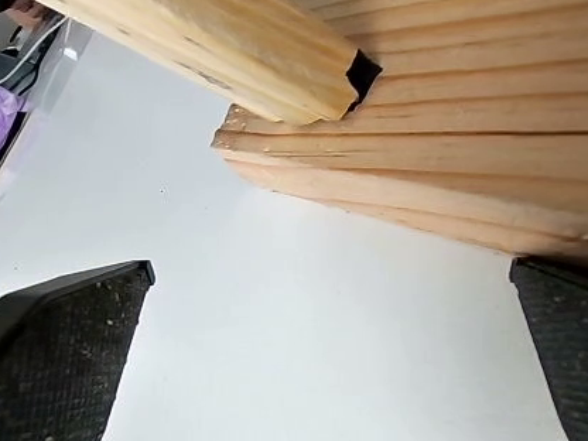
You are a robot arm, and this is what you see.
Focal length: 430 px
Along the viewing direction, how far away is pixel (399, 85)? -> 109 millimeters
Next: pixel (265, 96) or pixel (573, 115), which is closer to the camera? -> Pixel (573, 115)
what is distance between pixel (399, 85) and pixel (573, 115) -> 43 millimeters
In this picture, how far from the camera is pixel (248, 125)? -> 156 millimeters
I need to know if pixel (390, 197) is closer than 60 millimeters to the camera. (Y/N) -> N
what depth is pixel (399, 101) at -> 106 millimeters
